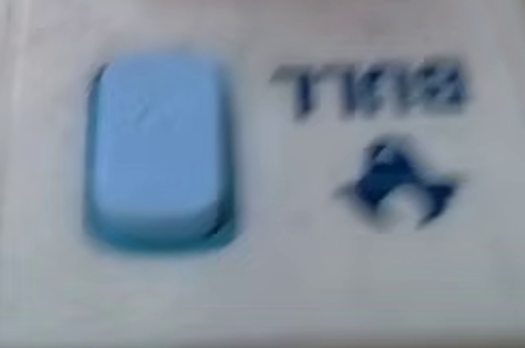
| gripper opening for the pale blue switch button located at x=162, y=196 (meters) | 0.012 |
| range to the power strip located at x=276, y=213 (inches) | 2.8 |
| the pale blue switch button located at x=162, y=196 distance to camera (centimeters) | 6.9 |
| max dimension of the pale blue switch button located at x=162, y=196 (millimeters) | 18 |
